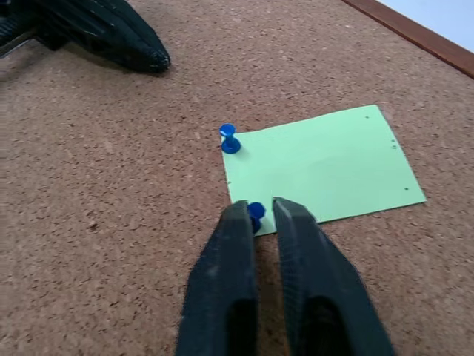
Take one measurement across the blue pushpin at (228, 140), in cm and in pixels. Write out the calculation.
Physical size ≈ 1.4 cm
Edges: (223, 125), (233, 153)
Apparent size = √((233 − 223)² + (153 − 125)²) = 30 px
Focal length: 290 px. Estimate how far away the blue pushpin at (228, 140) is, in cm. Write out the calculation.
Distance = focal length × physical size / apparent size = 290 × 1.4 / 30 = 13.5 cm
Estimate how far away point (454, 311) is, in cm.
9.2
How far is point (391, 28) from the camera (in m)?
0.19
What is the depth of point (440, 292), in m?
0.10
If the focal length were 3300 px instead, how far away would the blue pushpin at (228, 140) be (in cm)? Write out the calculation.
Distance = focal length × physical size / apparent size = 3300 × 1.4 / 30 = 154.0 cm
